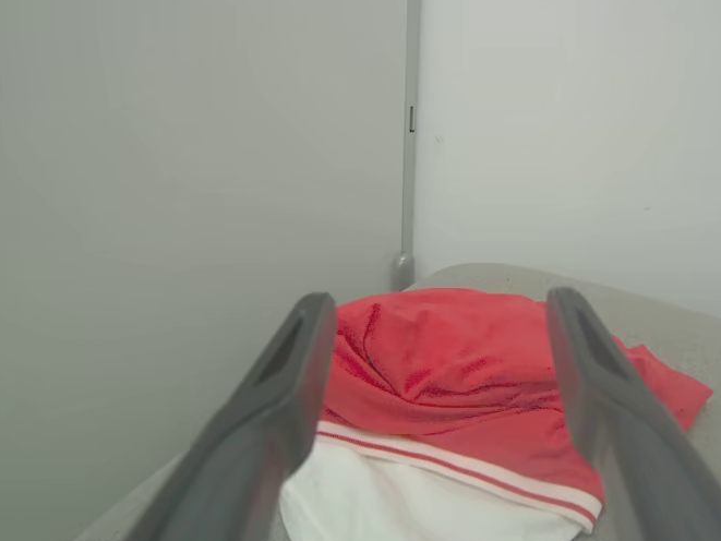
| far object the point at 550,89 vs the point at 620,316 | point at 550,89 |
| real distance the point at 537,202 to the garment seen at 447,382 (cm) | 47.1 |
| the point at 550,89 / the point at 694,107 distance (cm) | 17.2 |
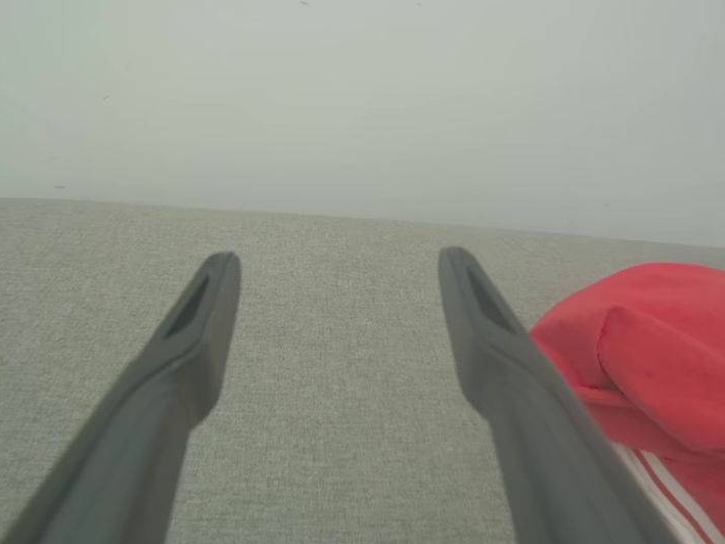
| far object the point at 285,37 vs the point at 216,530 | point at 285,37 |
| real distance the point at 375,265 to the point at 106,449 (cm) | 30.6 |
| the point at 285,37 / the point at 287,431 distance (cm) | 40.9 |
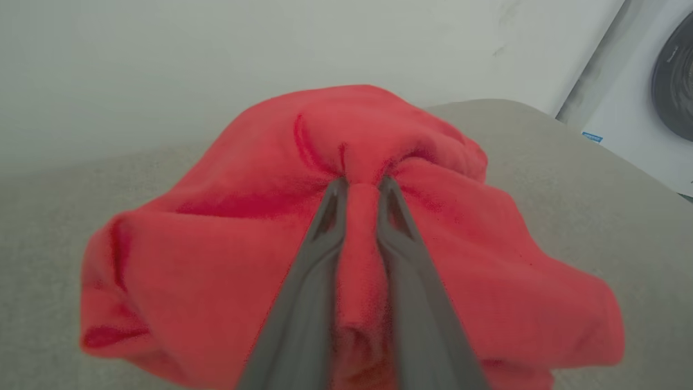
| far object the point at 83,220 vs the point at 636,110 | point at 636,110 |
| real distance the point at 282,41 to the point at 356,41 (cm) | 10.9 |
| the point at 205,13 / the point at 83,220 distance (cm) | 25.6 |
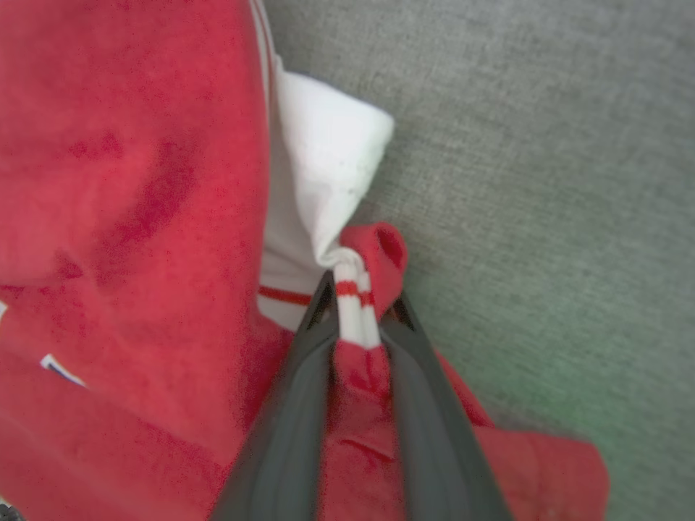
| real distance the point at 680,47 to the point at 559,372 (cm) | 7.7 |
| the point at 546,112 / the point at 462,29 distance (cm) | 2.7 |
